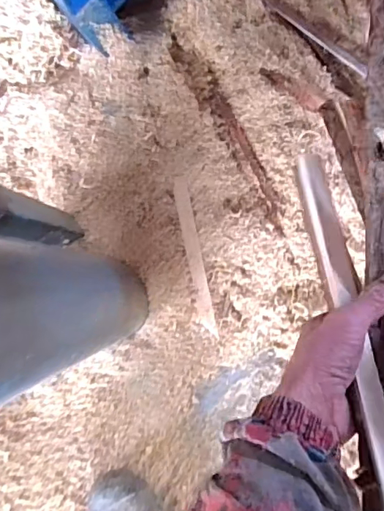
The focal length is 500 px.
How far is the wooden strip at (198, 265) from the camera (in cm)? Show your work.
Endpoints: (177, 177), (210, 332)
Physical size ≈ 20.4 cm
Size in the image = √((210 − 177)² + (332 − 177)²) = 158 px
Depth = focal length × physical size ÷ size in the image = 500 × 20.4 ÷ 158 = 64.6 cm
